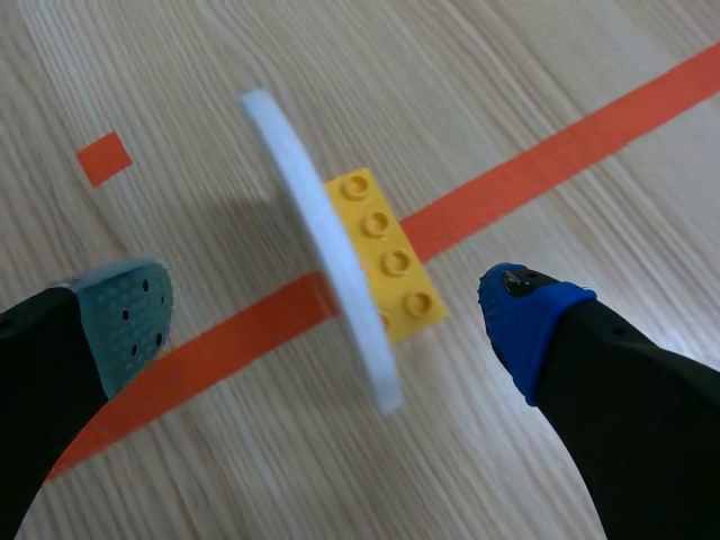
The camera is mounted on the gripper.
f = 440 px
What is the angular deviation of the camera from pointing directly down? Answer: 14 degrees
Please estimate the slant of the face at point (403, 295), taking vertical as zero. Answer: 85 degrees
